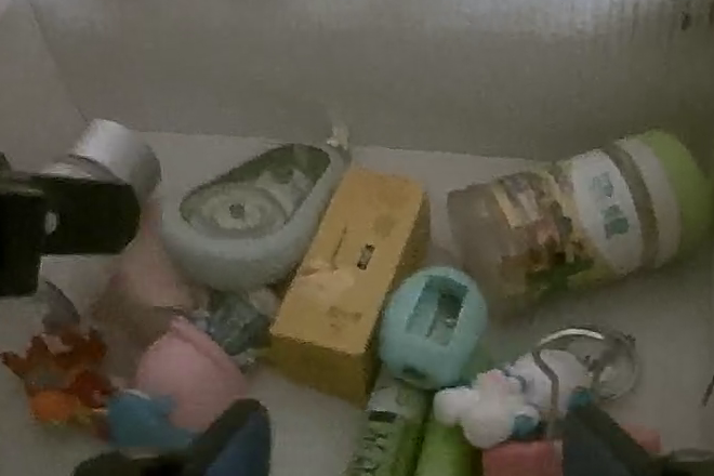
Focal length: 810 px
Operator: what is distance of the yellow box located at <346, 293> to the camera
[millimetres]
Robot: 246 millimetres
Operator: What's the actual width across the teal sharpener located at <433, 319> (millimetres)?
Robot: 30 millimetres
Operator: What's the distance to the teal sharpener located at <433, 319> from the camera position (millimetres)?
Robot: 239 millimetres
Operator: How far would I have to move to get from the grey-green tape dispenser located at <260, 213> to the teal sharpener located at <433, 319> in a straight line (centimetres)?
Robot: 6.8 centimetres
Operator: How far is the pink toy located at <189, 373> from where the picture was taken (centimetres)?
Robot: 23.5 centimetres
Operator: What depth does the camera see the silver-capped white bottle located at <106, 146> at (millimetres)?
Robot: 257 millimetres
